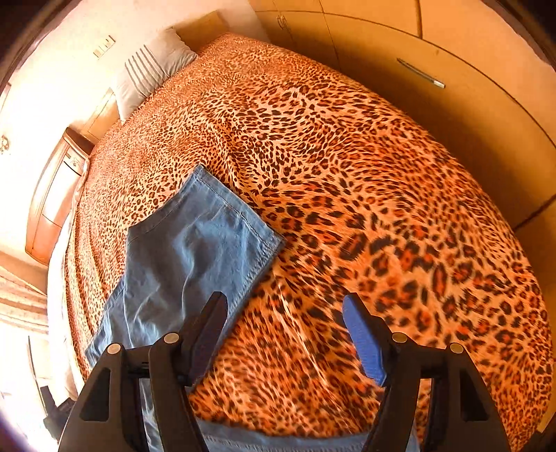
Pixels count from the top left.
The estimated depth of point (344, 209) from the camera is 21.8 cm.
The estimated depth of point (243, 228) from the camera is 24.5 cm.
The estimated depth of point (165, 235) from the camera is 28.6 cm.
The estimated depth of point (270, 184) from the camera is 26.1 cm.
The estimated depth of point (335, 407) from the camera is 15.1 cm.
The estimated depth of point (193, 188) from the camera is 30.2 cm.
